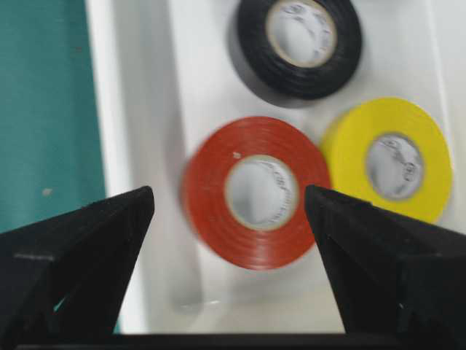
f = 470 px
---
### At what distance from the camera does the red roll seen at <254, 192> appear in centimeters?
24.3 cm

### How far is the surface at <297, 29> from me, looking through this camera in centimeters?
25.6 cm

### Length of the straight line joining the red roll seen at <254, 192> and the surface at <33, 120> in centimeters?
11.3 cm

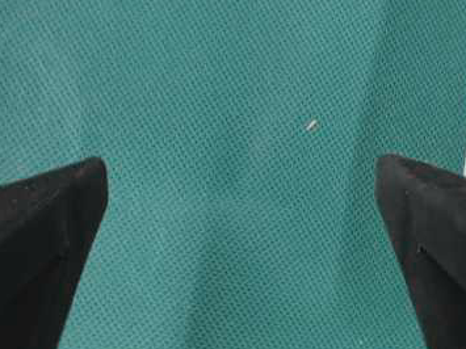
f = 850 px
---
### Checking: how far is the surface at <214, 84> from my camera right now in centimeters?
22.6 cm

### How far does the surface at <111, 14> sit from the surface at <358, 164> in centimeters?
7.8 cm

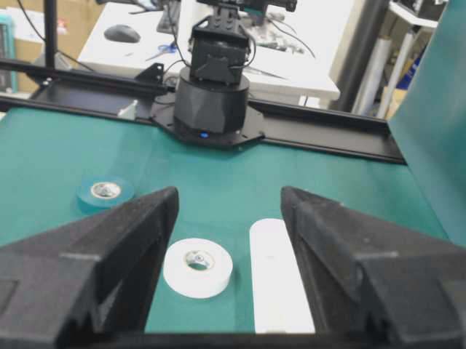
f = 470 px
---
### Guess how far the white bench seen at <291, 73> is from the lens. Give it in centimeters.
133.6 cm

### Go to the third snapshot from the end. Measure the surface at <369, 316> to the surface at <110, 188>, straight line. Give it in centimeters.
11.5 cm

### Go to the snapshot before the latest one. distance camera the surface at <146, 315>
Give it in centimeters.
21.9 cm

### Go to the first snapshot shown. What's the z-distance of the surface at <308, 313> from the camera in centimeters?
24.6 cm

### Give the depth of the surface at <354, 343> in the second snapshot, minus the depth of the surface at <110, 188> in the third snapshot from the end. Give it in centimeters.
4.1 cm

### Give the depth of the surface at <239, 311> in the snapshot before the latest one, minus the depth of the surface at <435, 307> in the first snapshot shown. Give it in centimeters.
14.7 cm

